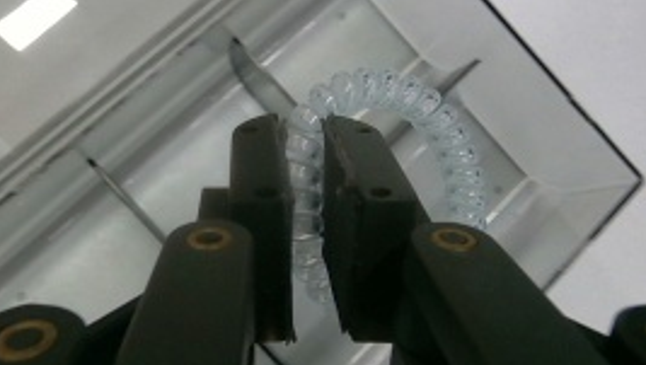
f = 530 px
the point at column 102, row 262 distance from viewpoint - 0.169 m
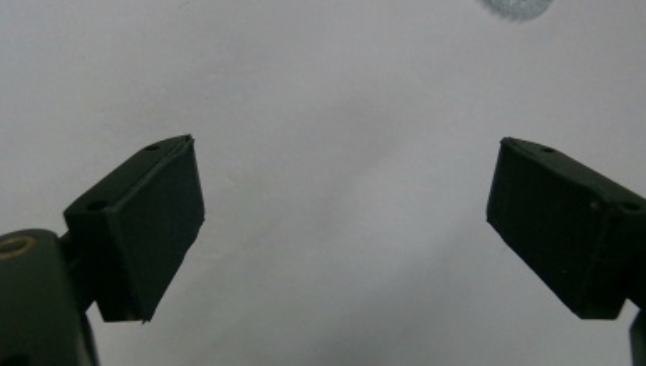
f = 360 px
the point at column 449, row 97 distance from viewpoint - 0.189 m
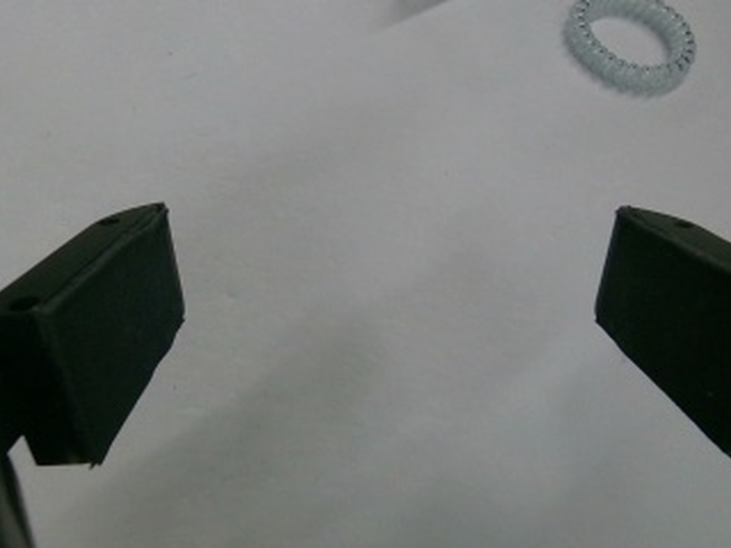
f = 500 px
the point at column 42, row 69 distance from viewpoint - 0.192 m
